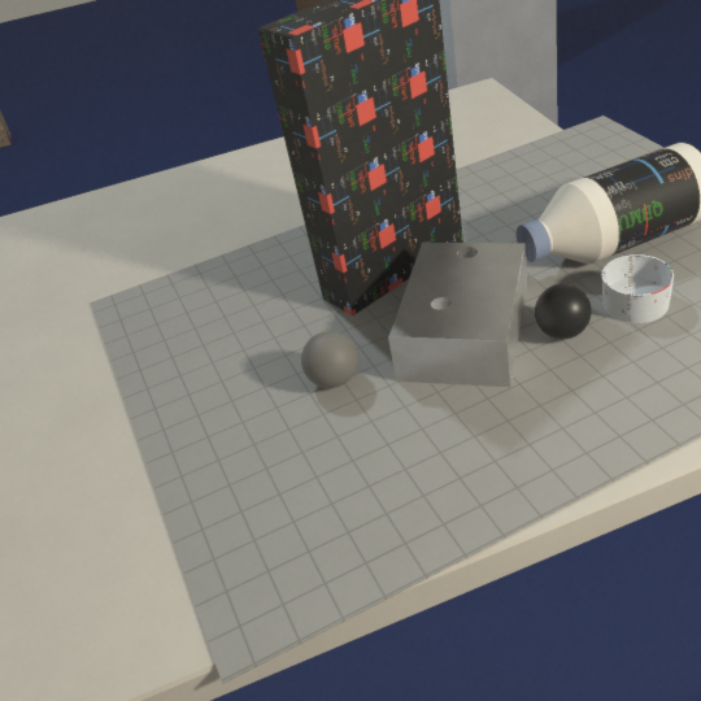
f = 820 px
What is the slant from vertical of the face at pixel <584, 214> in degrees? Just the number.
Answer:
38
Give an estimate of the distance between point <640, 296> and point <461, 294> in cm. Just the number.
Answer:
12.6
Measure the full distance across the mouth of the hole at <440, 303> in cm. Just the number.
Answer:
1.4
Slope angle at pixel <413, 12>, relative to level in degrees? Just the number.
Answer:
90
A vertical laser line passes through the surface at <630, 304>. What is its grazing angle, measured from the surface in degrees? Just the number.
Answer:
3
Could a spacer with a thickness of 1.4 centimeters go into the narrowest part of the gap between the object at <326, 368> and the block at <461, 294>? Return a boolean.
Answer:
true
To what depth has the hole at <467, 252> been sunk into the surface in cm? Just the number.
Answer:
0.8
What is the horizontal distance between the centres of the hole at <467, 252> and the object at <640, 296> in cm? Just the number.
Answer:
12.5
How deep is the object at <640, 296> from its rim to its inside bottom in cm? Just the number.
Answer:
2.0
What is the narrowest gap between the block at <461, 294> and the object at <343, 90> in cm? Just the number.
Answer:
1.8
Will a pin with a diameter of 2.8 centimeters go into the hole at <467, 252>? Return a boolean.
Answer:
false
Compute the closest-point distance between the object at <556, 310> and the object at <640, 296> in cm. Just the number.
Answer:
1.8
